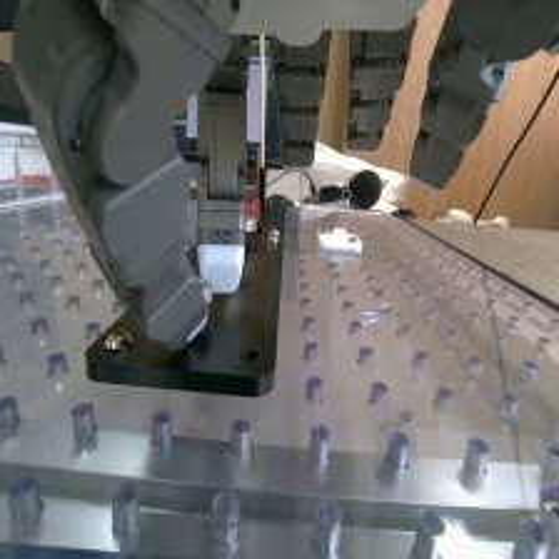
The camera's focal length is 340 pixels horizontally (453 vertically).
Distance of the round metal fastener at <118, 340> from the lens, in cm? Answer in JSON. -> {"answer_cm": 13.0}
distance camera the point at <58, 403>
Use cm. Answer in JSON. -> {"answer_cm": 11.2}
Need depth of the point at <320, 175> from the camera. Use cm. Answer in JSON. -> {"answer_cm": 123.0}
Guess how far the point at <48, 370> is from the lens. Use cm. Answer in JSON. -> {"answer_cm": 12.6}
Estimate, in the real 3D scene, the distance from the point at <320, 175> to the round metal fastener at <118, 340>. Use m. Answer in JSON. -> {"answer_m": 1.155}
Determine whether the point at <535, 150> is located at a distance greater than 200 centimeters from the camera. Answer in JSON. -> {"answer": true}
